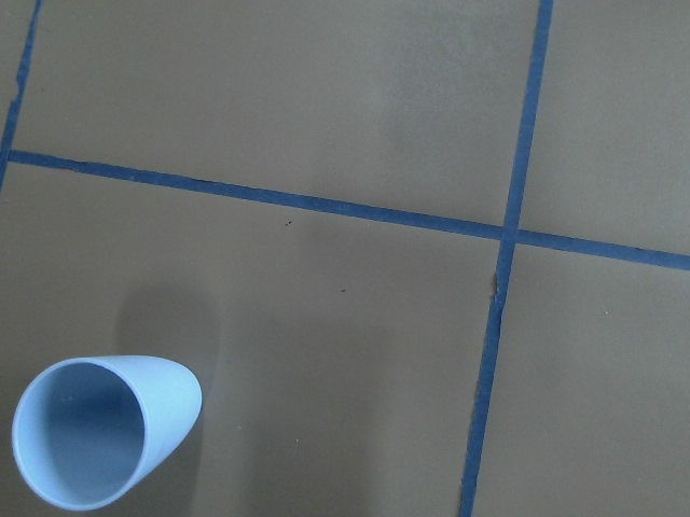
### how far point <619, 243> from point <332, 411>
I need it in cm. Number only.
23.1

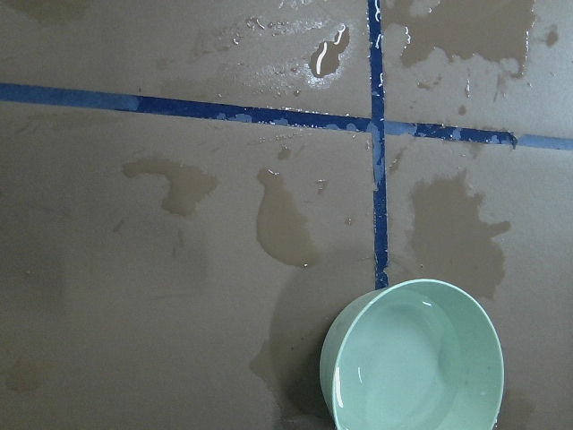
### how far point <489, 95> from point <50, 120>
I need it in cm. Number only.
30.7

